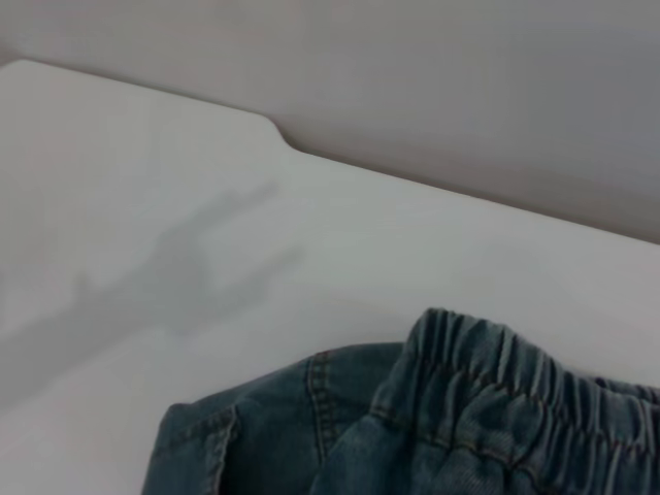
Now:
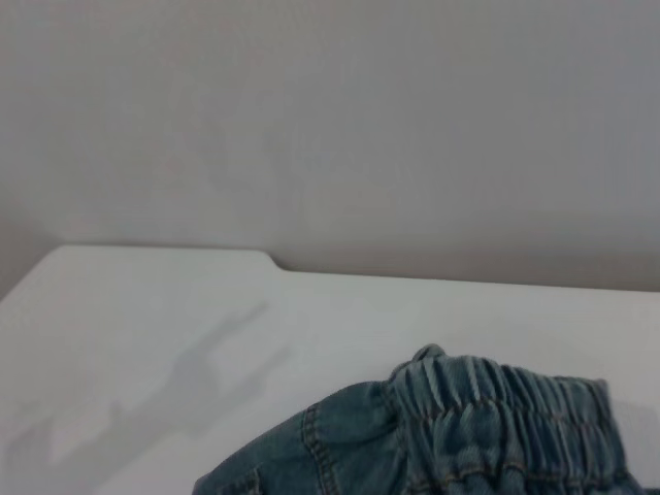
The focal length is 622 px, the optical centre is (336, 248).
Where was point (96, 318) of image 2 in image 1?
[59, 162]
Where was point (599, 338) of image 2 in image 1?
out of view
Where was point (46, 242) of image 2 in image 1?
[3, 52]
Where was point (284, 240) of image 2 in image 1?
[299, 112]
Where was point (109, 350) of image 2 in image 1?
[74, 207]
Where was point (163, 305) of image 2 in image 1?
[142, 163]
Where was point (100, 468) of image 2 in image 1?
[57, 357]
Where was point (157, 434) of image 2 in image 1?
[127, 329]
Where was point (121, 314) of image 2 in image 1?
[89, 163]
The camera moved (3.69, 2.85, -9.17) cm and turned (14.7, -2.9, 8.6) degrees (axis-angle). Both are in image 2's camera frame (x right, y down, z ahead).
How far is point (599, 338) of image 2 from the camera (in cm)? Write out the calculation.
Match in image 1: out of view, so can't triangulate
Estimated depth ≈ 35.4 cm
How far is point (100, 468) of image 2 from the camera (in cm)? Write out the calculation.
Match in image 1: (57, 357)
Lens distortion: small
Corrected for the turn = (57, 357) rotated by (-14.7, 2.9, -8.6) degrees = (104, 571)
Shift in y = 571 - 468 = 103 px
Pixels from centre = 571 - 248 = 323 px
Depth = (focal length * move down - pixels from centre * move ahead) / shift = (622 * 2.85 - 323 * (-9.17)) / 103 = (1772.7 - (-2961.91)) / 103 = 4734.61 / 103 = 46.0 cm
